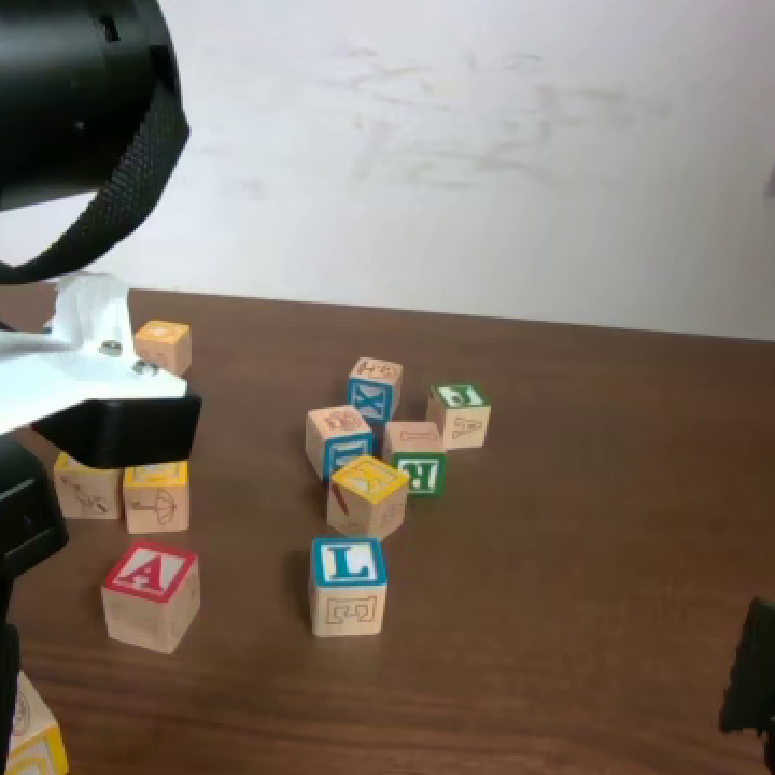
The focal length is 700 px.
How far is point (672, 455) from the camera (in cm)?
45.7
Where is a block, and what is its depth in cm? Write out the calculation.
Pixel: (153, 580)
Opposite edges: (137, 644), (164, 548)
Span in pixels = sqrt((164 - 137)**2 + (644 - 548)**2) = 100 px
Actual span ~ 4.0 cm
Depth = focal length * actual span / span in pixels = 700 * 4.0 / 100 = 28.0 cm
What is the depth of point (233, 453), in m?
0.419
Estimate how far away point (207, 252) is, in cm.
61.5
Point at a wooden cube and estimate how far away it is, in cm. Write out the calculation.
Pixel: (369, 487)
Opposite edges: (328, 493), (405, 499)
Span in pixels = sqrt((405 - 328)**2 + (499 - 493)**2) = 77 px
Actual span ~ 3.9 cm
Depth = focal length * actual span / span in pixels = 700 * 3.9 / 77 = 35.5 cm
